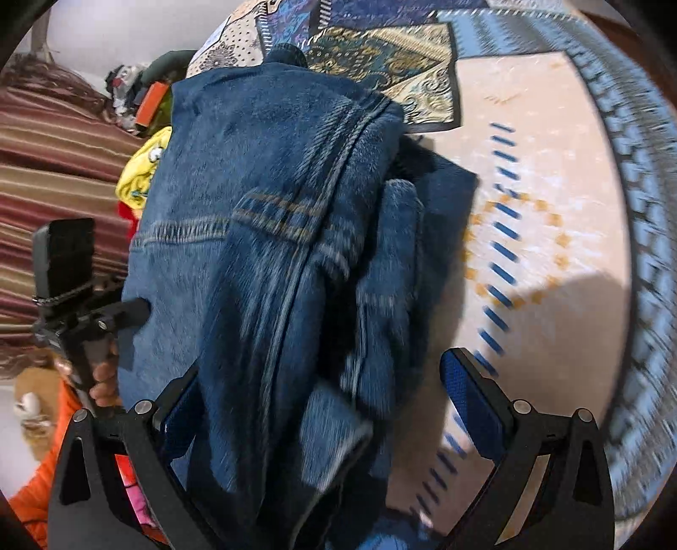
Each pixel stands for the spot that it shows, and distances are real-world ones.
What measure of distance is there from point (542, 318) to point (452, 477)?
81 mm

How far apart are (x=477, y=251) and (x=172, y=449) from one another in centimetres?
13.8

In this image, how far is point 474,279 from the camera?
0.102m

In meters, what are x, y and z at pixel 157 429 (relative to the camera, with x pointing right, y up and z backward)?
(-0.050, -0.044, -0.054)

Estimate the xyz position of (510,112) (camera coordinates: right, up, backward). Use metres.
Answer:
(0.098, 0.091, -0.094)

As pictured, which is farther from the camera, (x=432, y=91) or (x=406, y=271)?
(x=432, y=91)

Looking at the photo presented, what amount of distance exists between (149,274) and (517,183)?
0.210 metres

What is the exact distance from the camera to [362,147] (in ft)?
0.290

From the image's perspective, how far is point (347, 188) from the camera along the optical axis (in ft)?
0.282

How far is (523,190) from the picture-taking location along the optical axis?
0.294 feet

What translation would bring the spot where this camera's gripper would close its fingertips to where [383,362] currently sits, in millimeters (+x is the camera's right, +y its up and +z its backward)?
(17, 9, 47)

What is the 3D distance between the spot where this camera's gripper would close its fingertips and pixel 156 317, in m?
0.107

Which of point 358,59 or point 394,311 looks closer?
point 394,311

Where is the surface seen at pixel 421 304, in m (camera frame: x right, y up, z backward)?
(0.039, -0.011, -0.106)

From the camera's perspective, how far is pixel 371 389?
0.080 metres

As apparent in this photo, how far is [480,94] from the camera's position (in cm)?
10.8

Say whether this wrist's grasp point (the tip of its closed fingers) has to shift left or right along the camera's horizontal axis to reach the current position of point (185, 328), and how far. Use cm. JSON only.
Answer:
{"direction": "left", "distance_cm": 7.7}

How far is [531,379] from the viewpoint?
0.075 m

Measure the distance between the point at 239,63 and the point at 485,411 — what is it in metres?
0.575

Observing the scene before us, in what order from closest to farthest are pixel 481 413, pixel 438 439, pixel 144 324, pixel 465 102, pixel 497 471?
pixel 497 471, pixel 481 413, pixel 438 439, pixel 465 102, pixel 144 324

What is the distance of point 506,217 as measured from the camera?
0.095m

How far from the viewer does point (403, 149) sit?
118 millimetres

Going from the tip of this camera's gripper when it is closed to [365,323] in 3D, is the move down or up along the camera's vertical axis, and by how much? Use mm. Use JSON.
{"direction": "up", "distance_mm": 22}

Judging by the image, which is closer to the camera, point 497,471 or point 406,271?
point 497,471

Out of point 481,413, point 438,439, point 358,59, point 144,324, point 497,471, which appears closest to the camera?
point 497,471

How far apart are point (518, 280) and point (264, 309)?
0.324 feet
